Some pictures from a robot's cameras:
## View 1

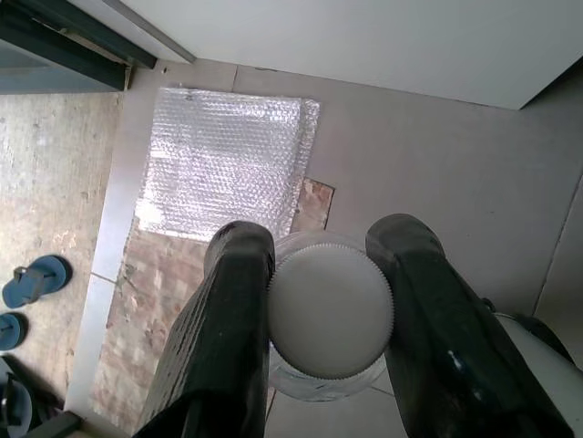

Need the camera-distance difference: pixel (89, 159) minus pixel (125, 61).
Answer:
The gap is 4.4 inches.
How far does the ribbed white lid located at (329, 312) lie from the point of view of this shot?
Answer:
About 3.0 inches.
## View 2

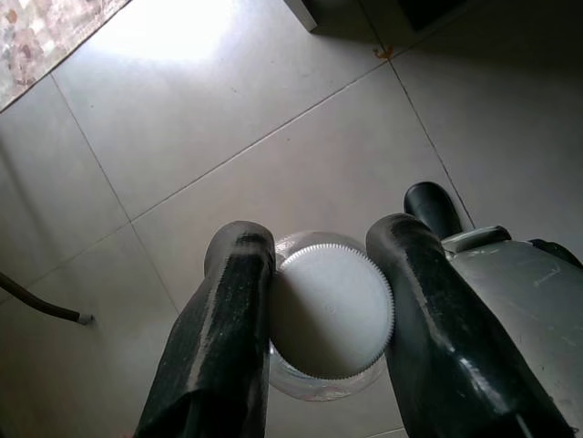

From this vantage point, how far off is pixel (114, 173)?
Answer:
The depth is 29.8 inches.
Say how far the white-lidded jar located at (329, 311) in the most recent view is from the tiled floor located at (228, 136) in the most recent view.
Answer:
Best guess: 24.9 inches.
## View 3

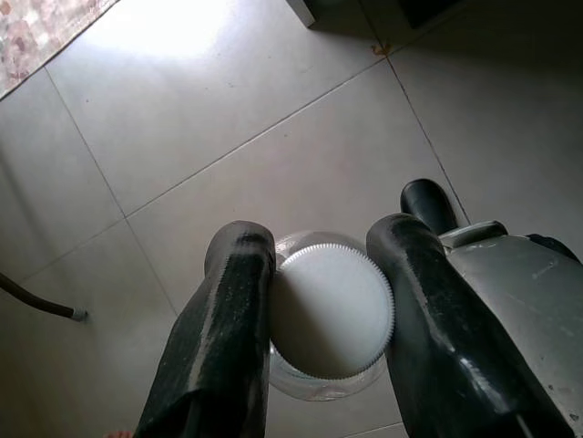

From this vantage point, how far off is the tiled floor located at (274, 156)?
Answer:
Roughly 25.7 inches.
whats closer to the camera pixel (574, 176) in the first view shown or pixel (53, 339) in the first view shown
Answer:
It looks like pixel (574, 176) in the first view shown is nearer.
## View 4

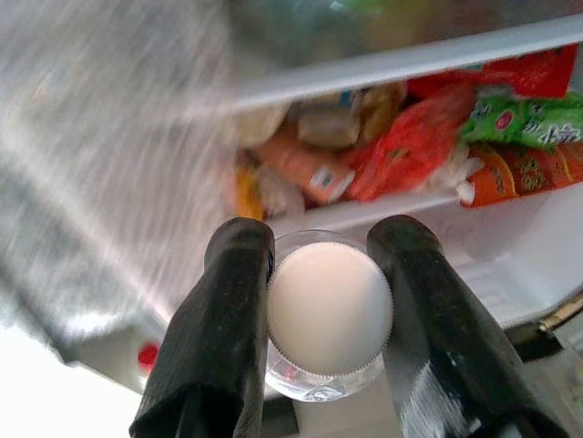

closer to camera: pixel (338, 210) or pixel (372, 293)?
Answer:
Pixel (372, 293).
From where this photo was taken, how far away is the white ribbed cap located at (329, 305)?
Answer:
Depth: 3.1 inches.
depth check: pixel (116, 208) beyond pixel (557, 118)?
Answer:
No.
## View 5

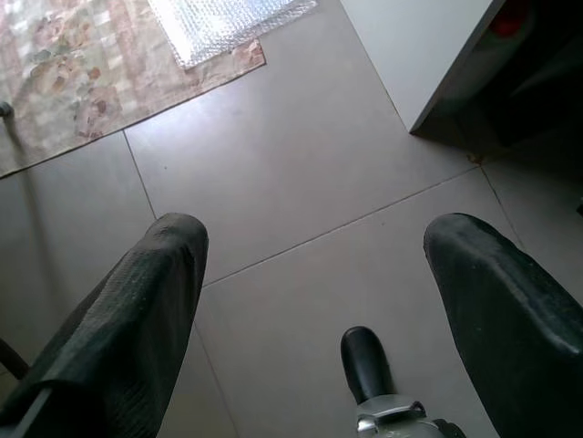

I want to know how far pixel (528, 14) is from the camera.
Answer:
Looks like 16.5 inches.
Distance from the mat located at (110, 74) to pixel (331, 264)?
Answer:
approx 23.2 inches
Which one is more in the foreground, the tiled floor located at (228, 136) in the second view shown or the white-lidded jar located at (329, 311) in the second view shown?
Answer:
The white-lidded jar is closest.
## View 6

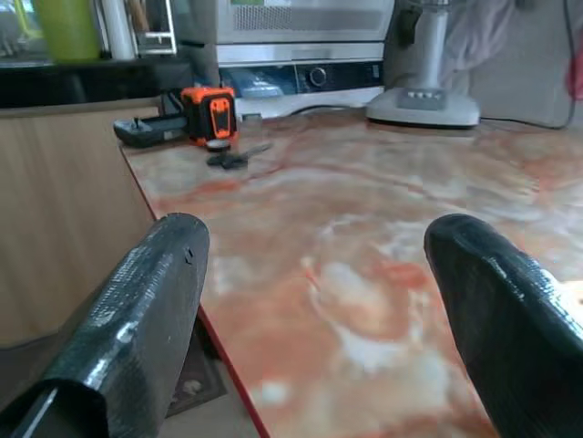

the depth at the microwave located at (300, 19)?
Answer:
Its depth is about 29.8 inches.
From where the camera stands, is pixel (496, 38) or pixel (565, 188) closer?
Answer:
pixel (565, 188)
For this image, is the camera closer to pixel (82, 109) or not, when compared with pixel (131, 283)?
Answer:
No.
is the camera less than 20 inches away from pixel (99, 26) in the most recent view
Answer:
No.
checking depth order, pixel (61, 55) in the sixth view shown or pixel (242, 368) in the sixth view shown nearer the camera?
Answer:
That would be pixel (242, 368) in the sixth view shown.
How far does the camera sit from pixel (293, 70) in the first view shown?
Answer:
It's roughly 24.7 inches from the lens.
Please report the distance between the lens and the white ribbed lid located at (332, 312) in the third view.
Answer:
Somewhere near 3.0 inches.
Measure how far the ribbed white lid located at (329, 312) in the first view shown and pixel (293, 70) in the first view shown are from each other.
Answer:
They're about 24.3 inches apart.
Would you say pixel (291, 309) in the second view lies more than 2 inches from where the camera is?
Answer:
Yes.
